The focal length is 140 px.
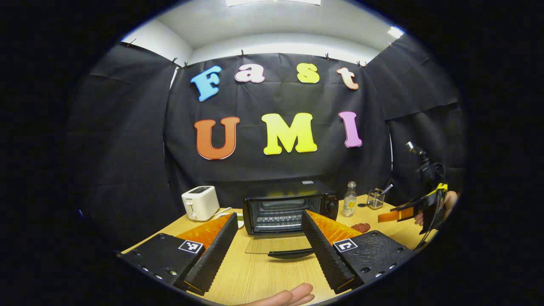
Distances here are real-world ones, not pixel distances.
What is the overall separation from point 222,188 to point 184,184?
0.29m

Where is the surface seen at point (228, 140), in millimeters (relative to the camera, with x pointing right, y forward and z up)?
(-250, 779, 107)

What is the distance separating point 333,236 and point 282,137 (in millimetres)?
744

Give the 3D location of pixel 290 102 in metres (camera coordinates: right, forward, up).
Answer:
(0.136, 0.825, 0.401)

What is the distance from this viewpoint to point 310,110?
32.32 inches

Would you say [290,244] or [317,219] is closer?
[317,219]

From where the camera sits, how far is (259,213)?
54.5 centimetres

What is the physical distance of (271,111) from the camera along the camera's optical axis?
819 mm

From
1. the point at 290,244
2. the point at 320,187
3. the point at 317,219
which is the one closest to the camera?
the point at 317,219

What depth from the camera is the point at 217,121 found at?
79.5 cm

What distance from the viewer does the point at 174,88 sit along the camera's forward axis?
0.72m

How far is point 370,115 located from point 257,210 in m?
1.07

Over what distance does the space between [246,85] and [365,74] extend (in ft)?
3.57

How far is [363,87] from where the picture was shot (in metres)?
0.79

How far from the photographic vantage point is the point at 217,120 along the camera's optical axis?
79.6 cm

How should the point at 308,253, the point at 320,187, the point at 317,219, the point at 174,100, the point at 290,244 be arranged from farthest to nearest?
the point at 174,100 → the point at 320,187 → the point at 290,244 → the point at 308,253 → the point at 317,219

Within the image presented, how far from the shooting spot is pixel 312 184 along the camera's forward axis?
1.734ft

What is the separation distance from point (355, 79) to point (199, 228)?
1347 mm

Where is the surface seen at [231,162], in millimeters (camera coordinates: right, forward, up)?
(-225, 771, -42)

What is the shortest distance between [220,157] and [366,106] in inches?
44.85

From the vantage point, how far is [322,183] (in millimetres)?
519

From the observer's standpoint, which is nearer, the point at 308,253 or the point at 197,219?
the point at 308,253

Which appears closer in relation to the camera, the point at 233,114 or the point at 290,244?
the point at 290,244
